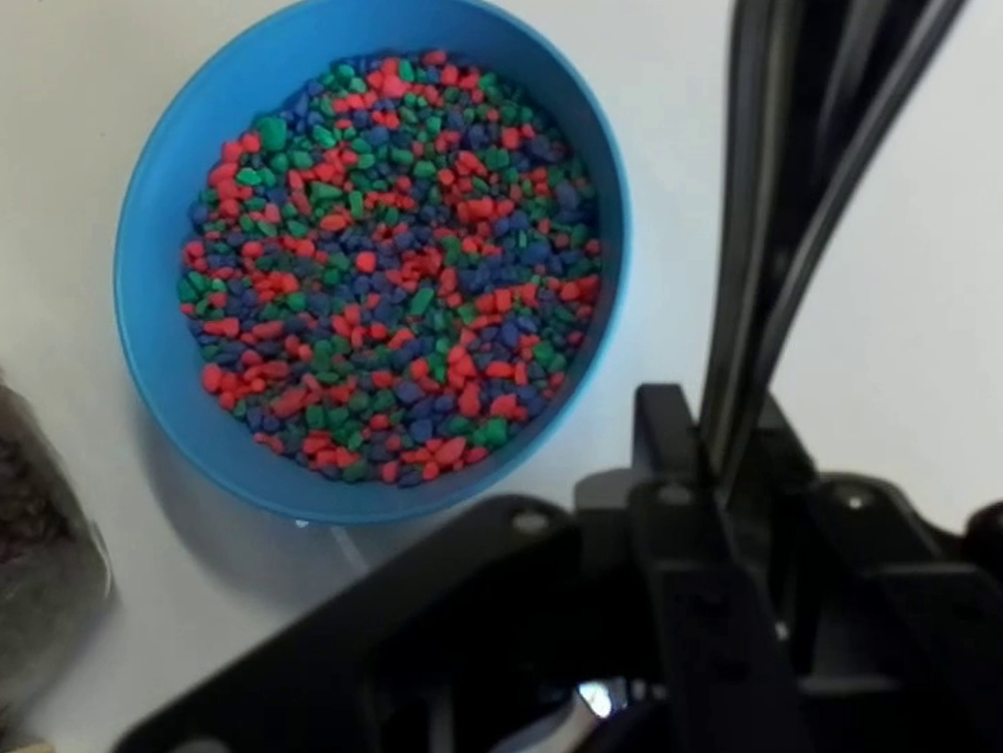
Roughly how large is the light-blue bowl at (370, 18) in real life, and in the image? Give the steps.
Actual span: about 17.5 cm
Edges: (257, 506), (484, 3)
Span in pixels = sqrt((484 - 257)^2 + (506 - 3)^2) = 552 px
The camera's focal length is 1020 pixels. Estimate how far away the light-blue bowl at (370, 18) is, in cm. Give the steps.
Depth = focal length * actual span / span in pixels = 1020 * 17.5 / 552 = 32.3 cm
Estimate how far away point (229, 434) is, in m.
0.344
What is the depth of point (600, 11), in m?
0.384
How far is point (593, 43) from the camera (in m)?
0.383
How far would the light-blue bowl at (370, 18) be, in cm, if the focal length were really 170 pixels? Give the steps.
Depth = focal length * actual span / span in pixels = 170 * 17.5 / 552 = 5.4 cm
